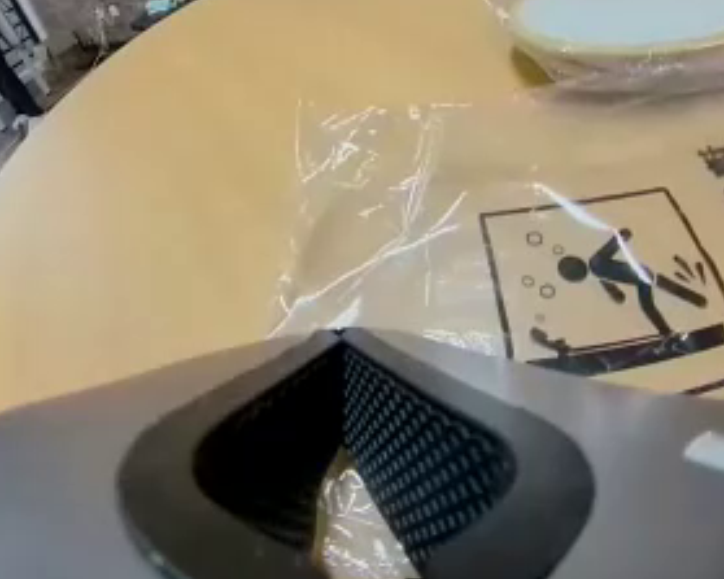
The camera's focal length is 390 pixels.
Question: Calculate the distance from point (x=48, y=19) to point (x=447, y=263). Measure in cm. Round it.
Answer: 470cm

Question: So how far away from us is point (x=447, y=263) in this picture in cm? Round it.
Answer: 14cm

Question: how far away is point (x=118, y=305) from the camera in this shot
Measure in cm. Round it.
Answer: 16cm

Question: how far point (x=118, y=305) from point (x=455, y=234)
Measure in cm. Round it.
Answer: 14cm

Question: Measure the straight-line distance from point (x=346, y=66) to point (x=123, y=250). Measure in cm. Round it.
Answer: 17cm

